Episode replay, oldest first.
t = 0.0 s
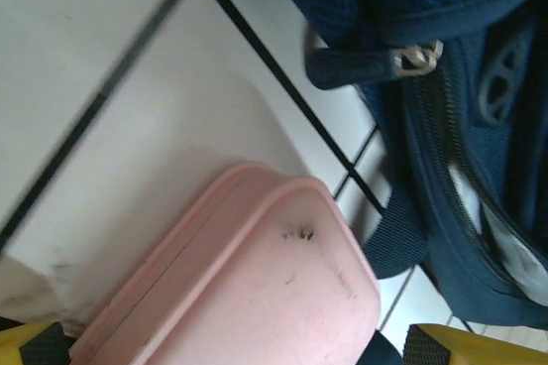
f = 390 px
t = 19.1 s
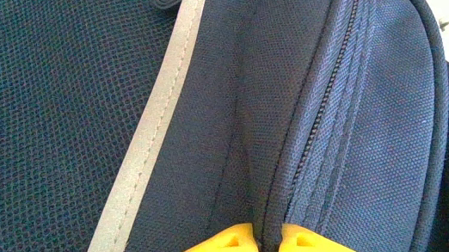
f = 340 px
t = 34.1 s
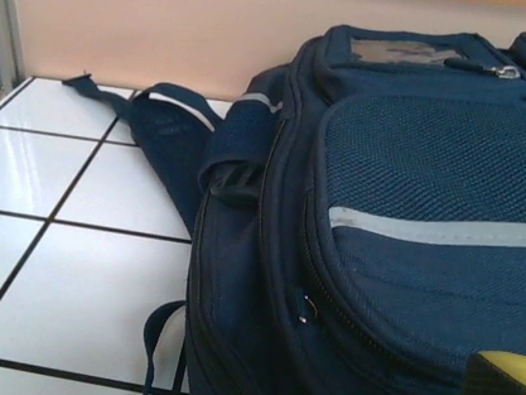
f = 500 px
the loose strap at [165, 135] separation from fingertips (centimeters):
28.0
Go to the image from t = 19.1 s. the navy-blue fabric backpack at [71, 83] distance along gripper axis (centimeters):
4.8
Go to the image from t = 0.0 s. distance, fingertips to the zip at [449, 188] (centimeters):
10.2
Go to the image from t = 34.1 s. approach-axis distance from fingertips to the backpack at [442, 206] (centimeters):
8.7
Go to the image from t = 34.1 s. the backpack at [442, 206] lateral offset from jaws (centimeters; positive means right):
+7.9
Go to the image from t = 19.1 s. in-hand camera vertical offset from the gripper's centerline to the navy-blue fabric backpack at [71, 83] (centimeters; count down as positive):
-2.9
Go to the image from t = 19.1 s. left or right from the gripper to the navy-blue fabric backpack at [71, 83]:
left
